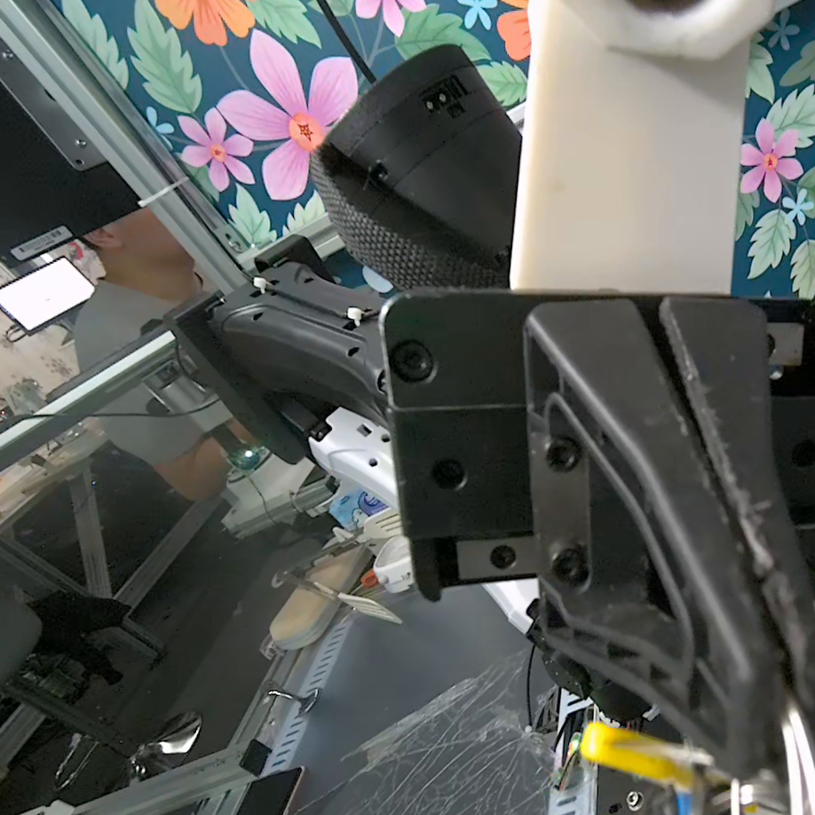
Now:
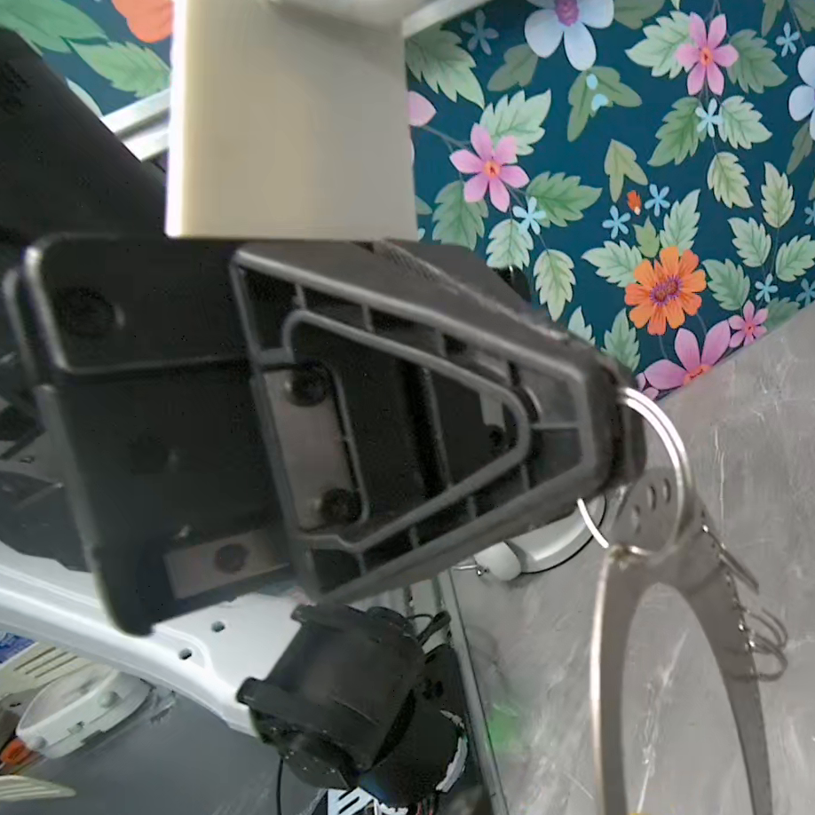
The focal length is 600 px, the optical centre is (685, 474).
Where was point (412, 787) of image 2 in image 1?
[624, 711]
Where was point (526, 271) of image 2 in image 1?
[785, 259]
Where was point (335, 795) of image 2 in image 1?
[568, 694]
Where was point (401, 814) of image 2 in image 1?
[614, 724]
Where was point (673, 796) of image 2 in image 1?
out of view
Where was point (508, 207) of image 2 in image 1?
[778, 198]
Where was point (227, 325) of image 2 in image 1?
moved
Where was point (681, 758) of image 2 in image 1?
out of view
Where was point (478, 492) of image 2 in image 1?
moved
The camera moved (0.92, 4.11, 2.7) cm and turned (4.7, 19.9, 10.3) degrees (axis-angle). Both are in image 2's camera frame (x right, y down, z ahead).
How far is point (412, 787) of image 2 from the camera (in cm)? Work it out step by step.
Same point in image 1: (624, 711)
Lens distortion: small, but non-square pixels can throw off triangulation
Depth ≈ 39.7 cm
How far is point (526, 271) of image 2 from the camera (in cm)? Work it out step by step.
Same point in image 1: (785, 259)
Lens distortion: small, but non-square pixels can throw off triangulation
Depth ≈ 63.0 cm
